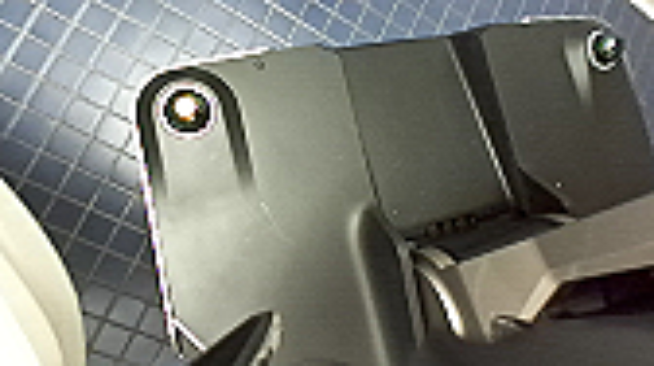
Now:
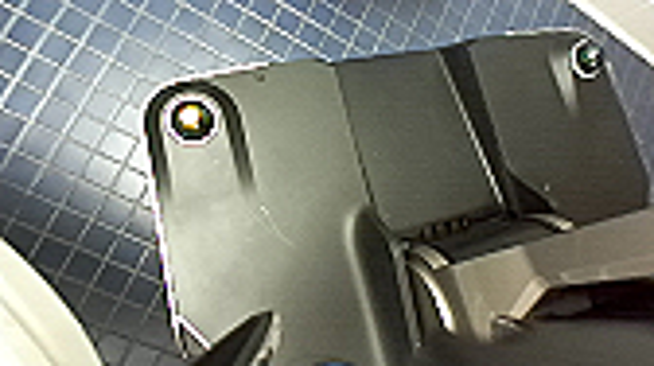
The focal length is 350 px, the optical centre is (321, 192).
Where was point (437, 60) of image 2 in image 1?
[446, 48]
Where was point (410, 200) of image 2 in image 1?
[416, 196]
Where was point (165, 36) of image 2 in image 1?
[159, 17]
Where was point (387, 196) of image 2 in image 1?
[390, 192]
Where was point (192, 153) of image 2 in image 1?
[187, 146]
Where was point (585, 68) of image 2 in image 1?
[601, 59]
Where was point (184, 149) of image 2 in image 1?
[179, 142]
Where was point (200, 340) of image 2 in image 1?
[196, 344]
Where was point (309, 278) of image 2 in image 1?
[310, 278]
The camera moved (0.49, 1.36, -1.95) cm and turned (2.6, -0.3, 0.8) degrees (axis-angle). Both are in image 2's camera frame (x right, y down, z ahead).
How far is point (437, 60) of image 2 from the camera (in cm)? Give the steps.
Match in image 1: (446, 48)
Lens distortion: small
Corrected for the turn = (446, 48) rotated by (-2.6, 0.3, -0.8) degrees = (444, 64)
Parallax in x = 444 − 437 = 7 px, too small to triangulate
Depth ≈ 52.5 cm
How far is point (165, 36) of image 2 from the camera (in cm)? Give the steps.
Match in image 1: (159, 17)
Lens distortion: small
Corrected for the turn = (159, 17) rotated by (-2.6, 0.3, -0.8) degrees = (162, 39)
Parallax in x = 162 − 165 = -3 px, too small to triangulate
Depth ≈ 65.7 cm
